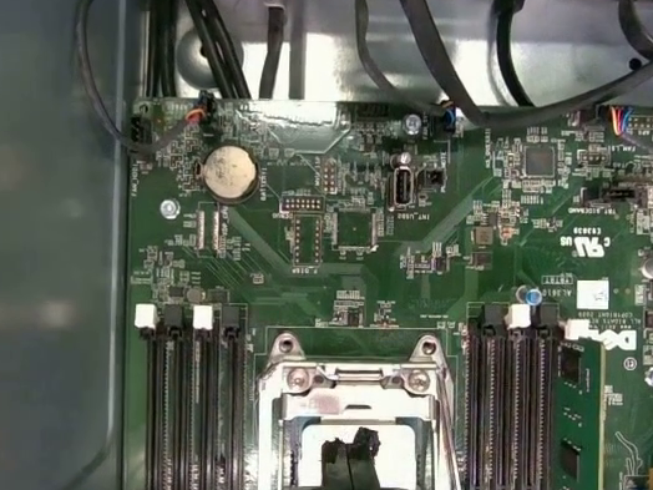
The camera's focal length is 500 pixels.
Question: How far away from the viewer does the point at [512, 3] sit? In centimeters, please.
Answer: about 21.0 cm

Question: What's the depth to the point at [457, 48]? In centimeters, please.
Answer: about 21.5 cm

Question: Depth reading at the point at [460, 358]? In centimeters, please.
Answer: about 19.6 cm

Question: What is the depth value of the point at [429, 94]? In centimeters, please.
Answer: about 21.2 cm

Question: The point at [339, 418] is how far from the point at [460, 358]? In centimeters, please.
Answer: about 5.3 cm

